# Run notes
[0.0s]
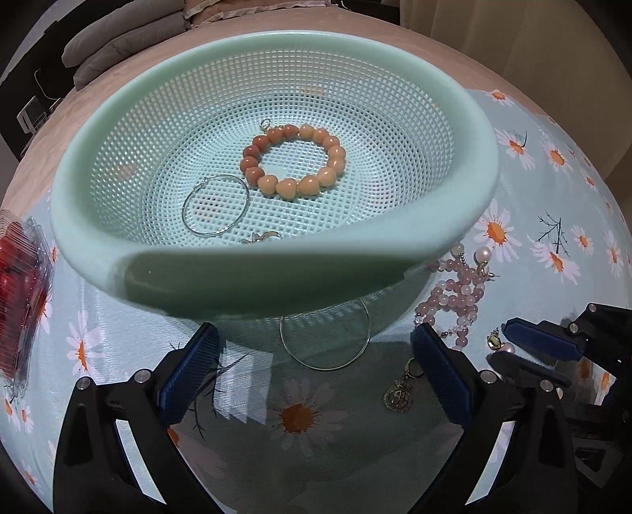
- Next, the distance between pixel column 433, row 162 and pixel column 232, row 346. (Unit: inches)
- Roughly 5.2 inches.
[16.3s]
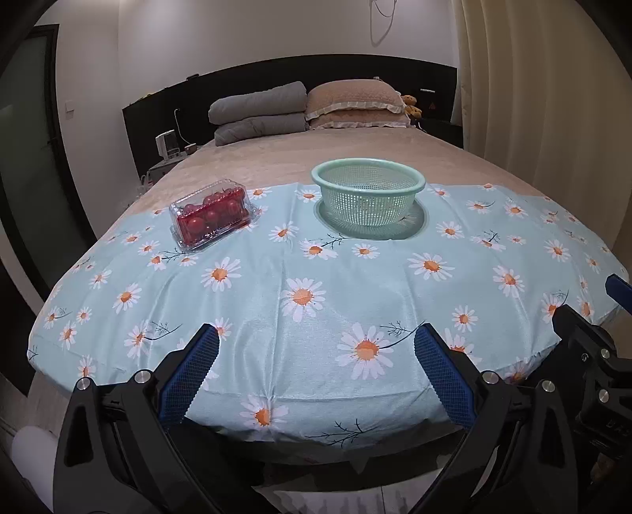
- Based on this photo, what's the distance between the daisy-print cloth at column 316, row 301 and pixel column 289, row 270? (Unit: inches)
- Roughly 2.6 inches.
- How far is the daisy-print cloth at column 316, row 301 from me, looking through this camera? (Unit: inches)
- Roughly 11.3 inches.
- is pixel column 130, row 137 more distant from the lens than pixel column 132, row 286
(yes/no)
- Yes.
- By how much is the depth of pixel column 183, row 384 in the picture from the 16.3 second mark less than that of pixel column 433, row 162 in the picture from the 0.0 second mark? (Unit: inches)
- 1.2 inches.
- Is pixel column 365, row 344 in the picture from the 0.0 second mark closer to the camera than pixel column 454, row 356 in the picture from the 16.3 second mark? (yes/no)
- No.
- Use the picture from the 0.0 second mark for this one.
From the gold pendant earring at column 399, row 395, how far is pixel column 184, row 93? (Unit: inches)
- Roughly 9.3 inches.
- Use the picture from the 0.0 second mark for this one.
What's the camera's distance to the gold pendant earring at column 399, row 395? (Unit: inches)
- Roughly 3.9 inches.
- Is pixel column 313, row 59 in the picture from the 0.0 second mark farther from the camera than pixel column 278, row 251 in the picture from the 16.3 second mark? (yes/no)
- No.
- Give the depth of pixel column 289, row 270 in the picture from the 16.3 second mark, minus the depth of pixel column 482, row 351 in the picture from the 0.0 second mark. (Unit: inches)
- 8.8 inches.
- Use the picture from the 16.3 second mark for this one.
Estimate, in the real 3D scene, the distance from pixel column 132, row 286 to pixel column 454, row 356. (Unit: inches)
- Roughly 17.4 inches.
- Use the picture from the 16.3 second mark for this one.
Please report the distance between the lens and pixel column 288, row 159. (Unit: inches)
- Roughly 31.0 inches.
